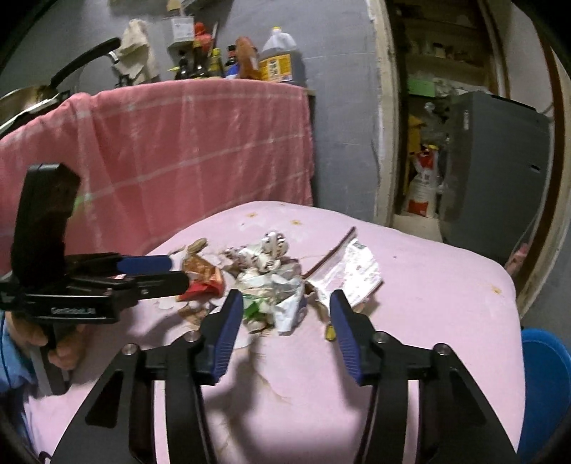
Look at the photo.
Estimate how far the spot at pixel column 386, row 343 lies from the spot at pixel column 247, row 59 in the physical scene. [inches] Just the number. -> 29.0
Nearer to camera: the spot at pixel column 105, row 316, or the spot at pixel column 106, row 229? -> spot at pixel column 105, row 316
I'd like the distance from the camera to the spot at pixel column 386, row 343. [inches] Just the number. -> 2.8
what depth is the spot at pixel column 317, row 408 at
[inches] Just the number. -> 3.9
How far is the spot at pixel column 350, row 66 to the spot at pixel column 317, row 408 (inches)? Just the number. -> 29.3
